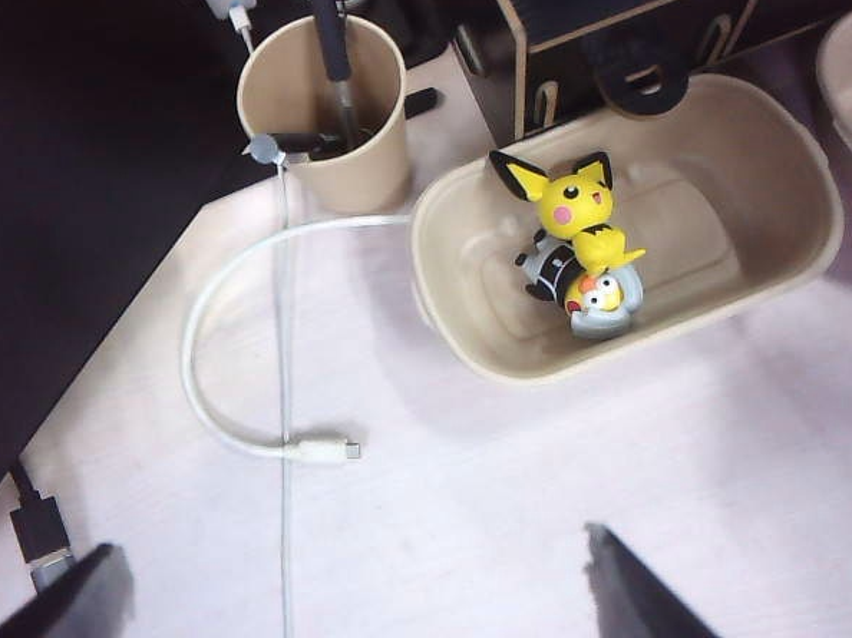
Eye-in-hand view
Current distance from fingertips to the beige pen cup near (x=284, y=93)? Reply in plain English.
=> The beige pen cup near (x=284, y=93) sits 26.5 centimetres from the gripper's fingertips.
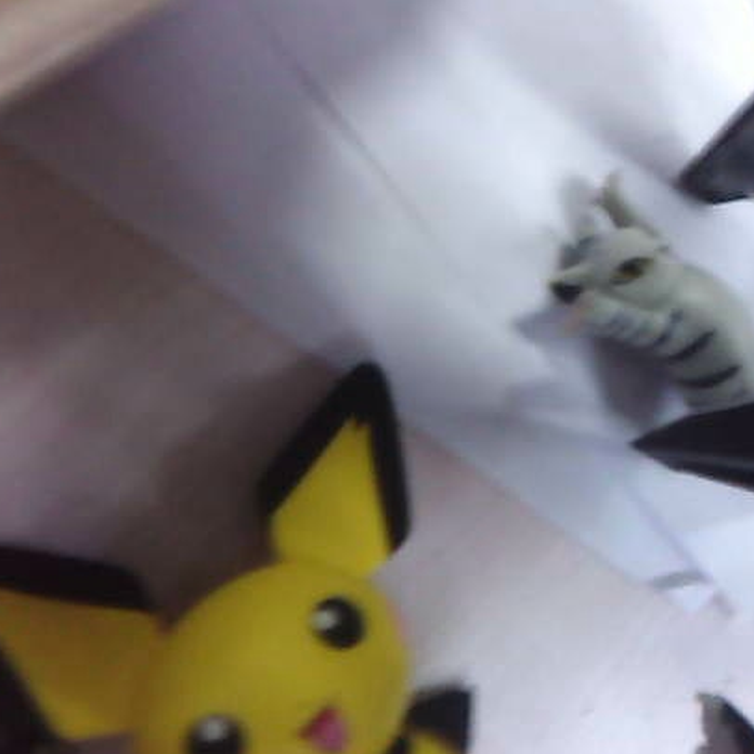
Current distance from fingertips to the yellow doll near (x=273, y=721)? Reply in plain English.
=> The yellow doll near (x=273, y=721) sits 1.2 centimetres from the gripper's fingertips.
